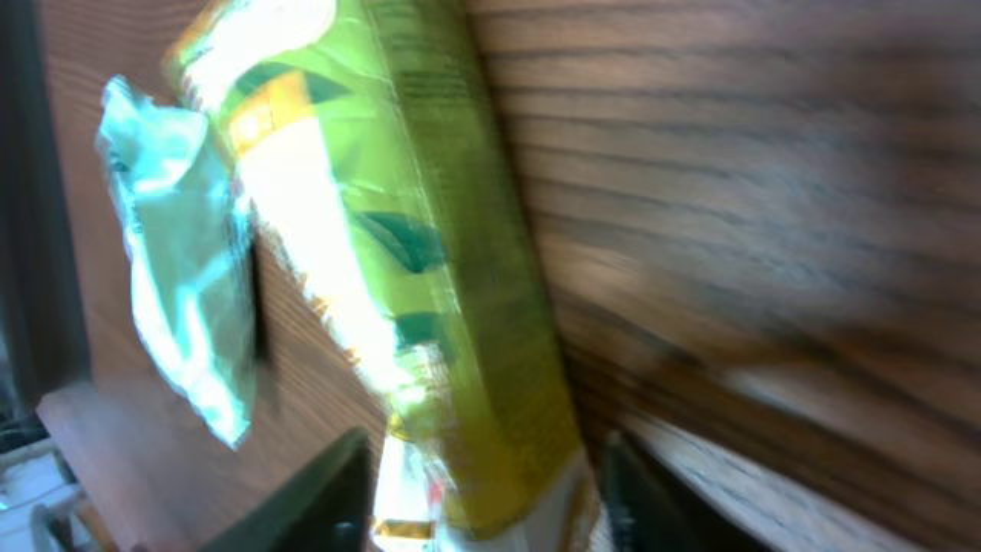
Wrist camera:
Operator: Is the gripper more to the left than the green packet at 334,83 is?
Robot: no
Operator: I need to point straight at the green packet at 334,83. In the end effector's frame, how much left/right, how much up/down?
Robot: 2.5 cm left, 6.6 cm up
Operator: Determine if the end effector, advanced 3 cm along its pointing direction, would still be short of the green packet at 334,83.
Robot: no
